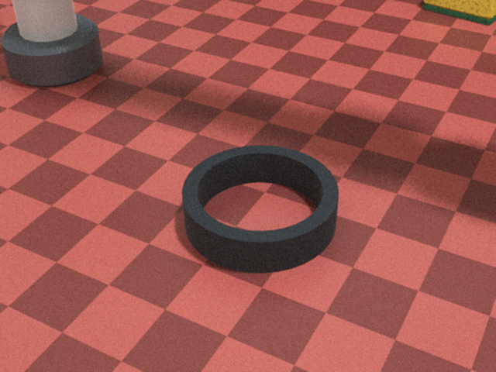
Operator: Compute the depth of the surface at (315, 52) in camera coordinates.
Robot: roughly 59.7 centimeters
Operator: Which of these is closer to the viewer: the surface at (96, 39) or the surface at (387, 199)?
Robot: the surface at (387, 199)
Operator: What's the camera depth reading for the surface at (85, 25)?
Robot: roughly 56.7 centimeters
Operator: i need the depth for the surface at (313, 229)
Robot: roughly 37.1 centimeters
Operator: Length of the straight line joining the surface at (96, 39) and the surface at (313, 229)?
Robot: roughly 29.2 centimeters
